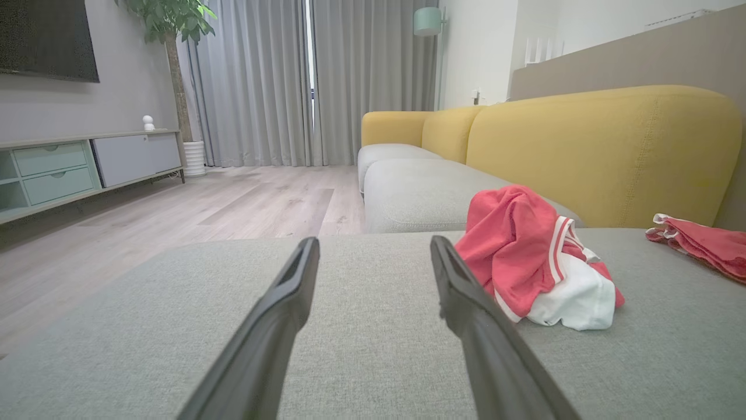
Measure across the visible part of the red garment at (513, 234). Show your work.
Physical span ≈ 14.6 cm
Edge pixels: (482, 191), (552, 288)
Apparent span = √((552 - 482)² + (288 - 191)²) = 120 px
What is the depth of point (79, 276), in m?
1.112
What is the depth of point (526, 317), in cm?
28.9
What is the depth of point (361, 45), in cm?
340.8
